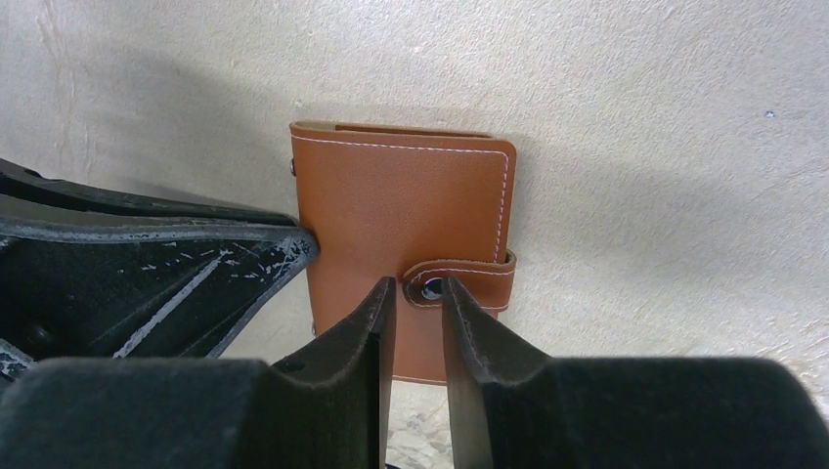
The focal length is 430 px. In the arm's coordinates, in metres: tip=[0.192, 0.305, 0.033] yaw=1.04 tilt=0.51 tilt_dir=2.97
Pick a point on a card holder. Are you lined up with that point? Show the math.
Card holder: pixel (401, 205)
Where the gripper would land: (421, 276)
Error right in the picture ~ -0.007 m
Error up in the picture ~ 0.026 m
Picture right, in the arm's axes = (cos(yaw), sin(yaw)) = (cos(1.04), sin(1.04)) = (0.506, 0.862)
Picture up, in the arm's axes = (-sin(yaw), cos(yaw)) = (-0.862, 0.506)
Move = error right * picture right + error up * picture up = -0.007 * (0.506, 0.862) + 0.026 * (-0.862, 0.506) = (-0.026, 0.007) m
Goal = tip + move = (0.192, 0.305) + (-0.026, 0.007) = (0.166, 0.312) m
Length of the move = sqrt((-0.026)**2 + 0.007**2) = 0.027 m
Lined up (within 0.02 m)? 0.027 >= 0.02, so no
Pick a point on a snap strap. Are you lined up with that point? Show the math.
Snap strap: pixel (479, 278)
Where the gripper would land: (421, 276)
Error right in the picture ~ 0.021 m
Error up in the picture ~ 0.000 m
Picture right, in the arm's axes = (cos(yaw), sin(yaw)) = (cos(1.04), sin(1.04)) = (0.506, 0.862)
Picture up, in the arm's axes = (-sin(yaw), cos(yaw)) = (-0.862, 0.506)
Move = error right * picture right + error up * picture up = 0.021 * (0.506, 0.862) + 0.000 * (-0.862, 0.506) = (0.011, 0.018) m
Goal = tip + move = (0.192, 0.305) + (0.011, 0.018) = (0.203, 0.323) m
Length of the move = sqrt(0.011**2 + 0.018**2) = 0.021 m
Lined up (within 0.02 m)? 0.021 >= 0.02, so no
